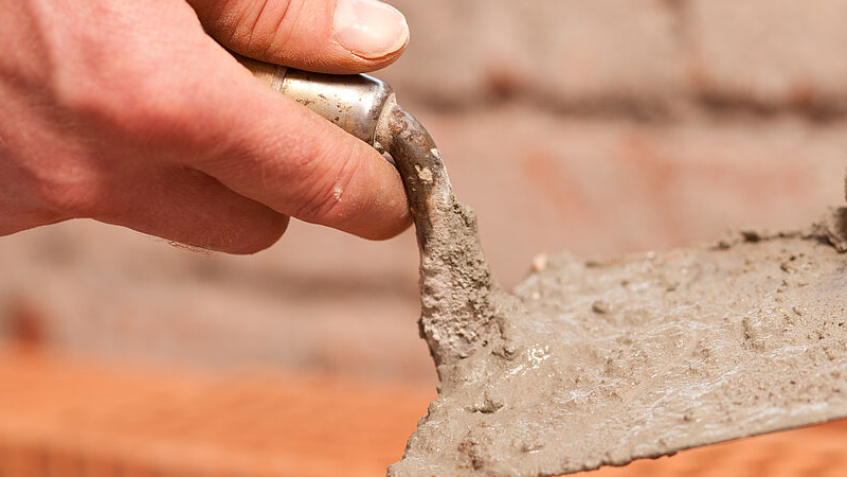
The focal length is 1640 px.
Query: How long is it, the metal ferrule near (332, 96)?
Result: approximately 32 mm
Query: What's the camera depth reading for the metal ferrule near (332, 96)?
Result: approximately 333 mm
